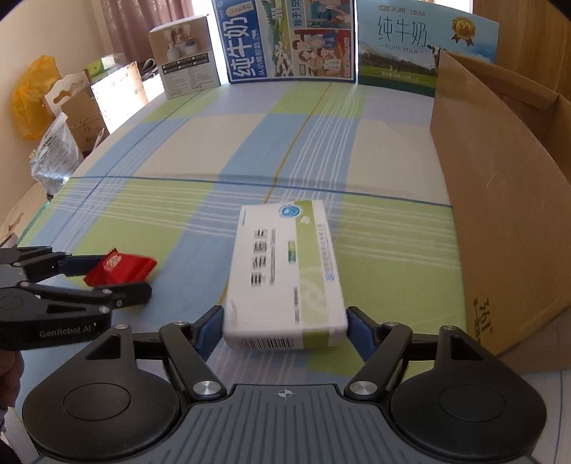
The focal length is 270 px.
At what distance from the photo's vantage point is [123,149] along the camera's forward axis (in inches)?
15.41

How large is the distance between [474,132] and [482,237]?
87mm

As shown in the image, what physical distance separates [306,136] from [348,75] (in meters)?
0.249

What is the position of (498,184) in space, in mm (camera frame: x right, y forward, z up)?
(137, 129, 40)

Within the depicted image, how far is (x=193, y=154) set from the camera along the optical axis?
337 mm

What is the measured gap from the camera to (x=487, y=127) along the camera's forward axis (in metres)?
0.136

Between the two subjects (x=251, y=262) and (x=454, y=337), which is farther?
(x=251, y=262)

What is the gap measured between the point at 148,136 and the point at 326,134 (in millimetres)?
313

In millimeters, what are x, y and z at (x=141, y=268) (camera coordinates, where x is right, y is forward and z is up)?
(-120, 201, -18)

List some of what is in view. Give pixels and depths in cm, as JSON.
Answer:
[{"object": "open brown cardboard box", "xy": [500, 221], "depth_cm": 12.6}]

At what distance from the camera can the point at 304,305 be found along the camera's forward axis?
12.7cm

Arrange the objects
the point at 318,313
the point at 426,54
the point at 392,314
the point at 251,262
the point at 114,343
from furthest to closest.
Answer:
the point at 426,54 > the point at 392,314 > the point at 251,262 > the point at 318,313 > the point at 114,343

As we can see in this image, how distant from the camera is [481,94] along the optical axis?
135mm

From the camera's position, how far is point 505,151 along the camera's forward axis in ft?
0.374

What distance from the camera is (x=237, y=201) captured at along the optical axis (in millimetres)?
267

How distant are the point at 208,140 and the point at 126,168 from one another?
0.138m

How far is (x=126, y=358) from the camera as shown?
2.45 inches

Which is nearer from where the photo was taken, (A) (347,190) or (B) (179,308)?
(B) (179,308)
